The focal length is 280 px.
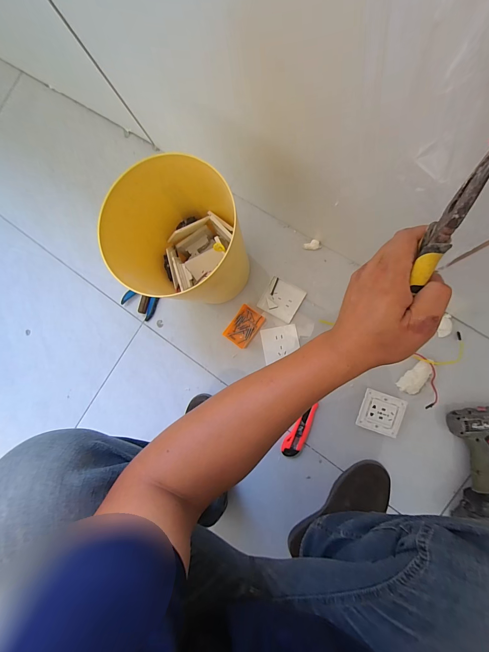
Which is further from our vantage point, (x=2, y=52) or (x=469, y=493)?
(x=2, y=52)

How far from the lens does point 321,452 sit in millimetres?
648

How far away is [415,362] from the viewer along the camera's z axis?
0.609 meters

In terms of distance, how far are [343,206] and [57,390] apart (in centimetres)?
88.8

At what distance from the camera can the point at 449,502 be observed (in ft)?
1.916

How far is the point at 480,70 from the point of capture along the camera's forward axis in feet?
0.638

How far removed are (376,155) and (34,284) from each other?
3.115 ft

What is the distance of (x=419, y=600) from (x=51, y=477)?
0.356 metres

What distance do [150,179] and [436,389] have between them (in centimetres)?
70.3

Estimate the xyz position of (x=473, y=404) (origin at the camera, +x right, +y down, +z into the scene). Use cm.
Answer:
(48.5, 16.6, 60.1)

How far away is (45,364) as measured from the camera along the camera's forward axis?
818 millimetres

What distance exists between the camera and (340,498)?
1.918ft

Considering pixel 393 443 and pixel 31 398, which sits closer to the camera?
pixel 393 443

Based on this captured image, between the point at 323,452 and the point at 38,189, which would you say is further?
the point at 38,189

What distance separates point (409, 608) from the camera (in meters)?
0.265

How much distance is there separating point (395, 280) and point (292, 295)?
438 millimetres

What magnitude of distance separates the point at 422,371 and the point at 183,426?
21.51 inches

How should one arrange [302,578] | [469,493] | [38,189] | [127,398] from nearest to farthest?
1. [302,578]
2. [469,493]
3. [127,398]
4. [38,189]

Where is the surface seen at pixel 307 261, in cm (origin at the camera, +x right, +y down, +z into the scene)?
(15.0, -15.4, 67.6)

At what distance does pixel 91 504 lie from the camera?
0.266m

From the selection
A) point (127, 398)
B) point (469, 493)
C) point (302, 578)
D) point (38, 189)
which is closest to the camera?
point (302, 578)

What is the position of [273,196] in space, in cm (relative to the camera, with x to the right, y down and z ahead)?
(7.0, -31.5, 68.9)

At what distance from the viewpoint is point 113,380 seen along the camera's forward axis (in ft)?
2.506
